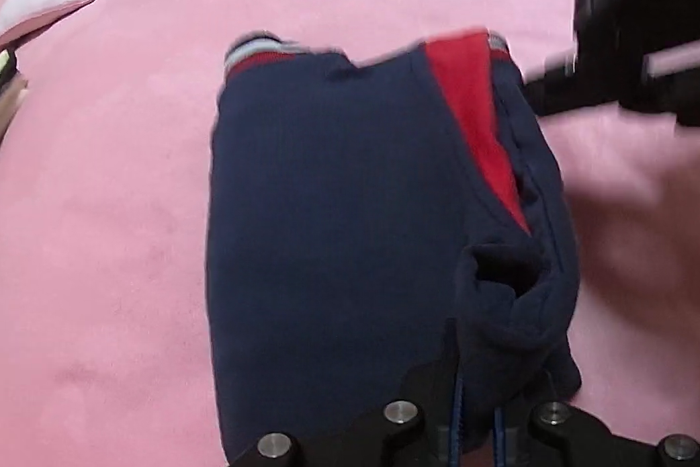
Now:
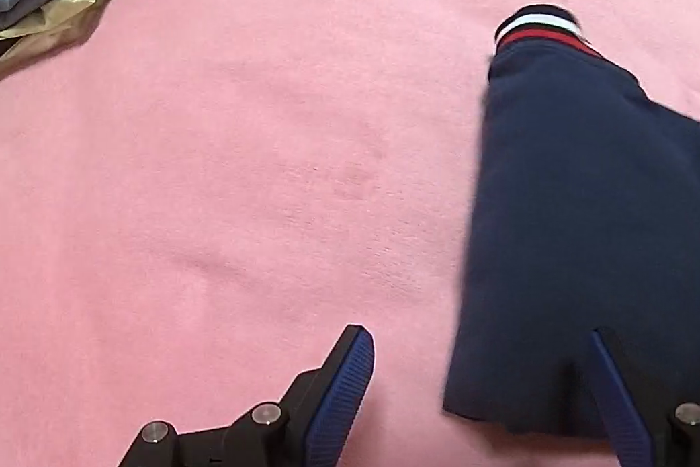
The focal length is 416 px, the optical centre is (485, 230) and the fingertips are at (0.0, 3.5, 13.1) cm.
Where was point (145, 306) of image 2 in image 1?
[48, 428]
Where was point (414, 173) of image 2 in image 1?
[198, 234]
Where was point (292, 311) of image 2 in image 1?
[137, 394]
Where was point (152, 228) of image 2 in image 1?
[38, 359]
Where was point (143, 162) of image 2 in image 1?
[24, 306]
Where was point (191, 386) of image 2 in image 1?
out of view
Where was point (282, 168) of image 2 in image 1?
[107, 272]
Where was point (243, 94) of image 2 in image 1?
[78, 220]
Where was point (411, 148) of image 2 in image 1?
[194, 213]
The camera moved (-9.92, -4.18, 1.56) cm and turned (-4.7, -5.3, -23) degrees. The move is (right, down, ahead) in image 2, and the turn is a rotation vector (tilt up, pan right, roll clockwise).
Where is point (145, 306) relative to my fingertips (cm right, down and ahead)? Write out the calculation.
In image 1: (48, 428)
Lens distortion: too large to triangulate
Depth by eye: about 17.4 cm
Right of the camera: about -19.4 cm
Down from the camera: about 4.3 cm
From the fingertips = (right, down, depth) - fingertips = (-19.4, 4.3, 17.4) - (0.0, 3.5, 13.1) = (-19.4, 0.8, 4.3) cm
If I closed now, would that point be between the fingertips? no
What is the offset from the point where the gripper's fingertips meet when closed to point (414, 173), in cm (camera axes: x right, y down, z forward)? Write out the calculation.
In image 1: (198, 234)
Lens distortion: too large to triangulate
Depth by eye: about 23.7 cm
Right of the camera: about -4.2 cm
Down from the camera: about -3.3 cm
From the fingertips = (right, down, depth) - fingertips = (-4.2, -3.3, 23.7) - (0.0, 3.5, 13.1) = (-4.2, -6.8, 10.6) cm
If I closed now, would that point be between the fingertips? no
